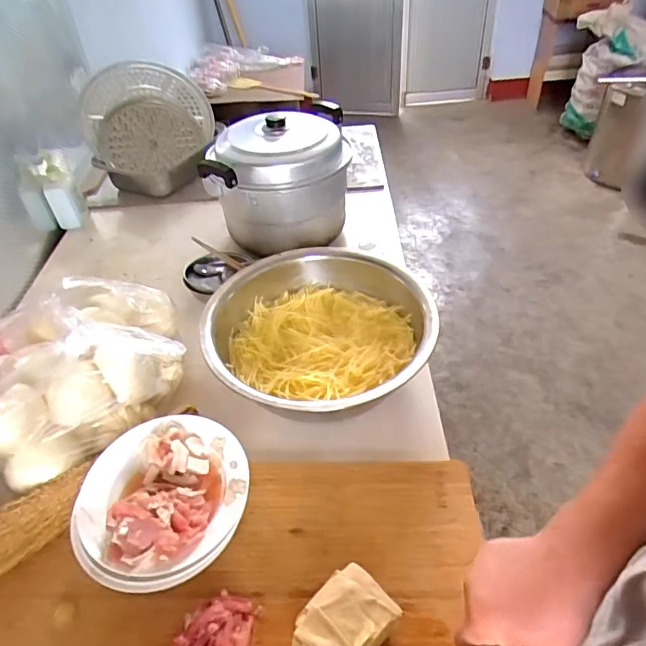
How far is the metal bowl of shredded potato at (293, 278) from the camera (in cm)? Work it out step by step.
Edge pixels: (199, 327), (440, 327)
True span: about 38.5 cm
Span in the image = 440 - 199 = 241 px
Focal length: about 500 px
Distance = focal length * true span / span in the image = 500 * 38.5 / 241 = 79.9 cm
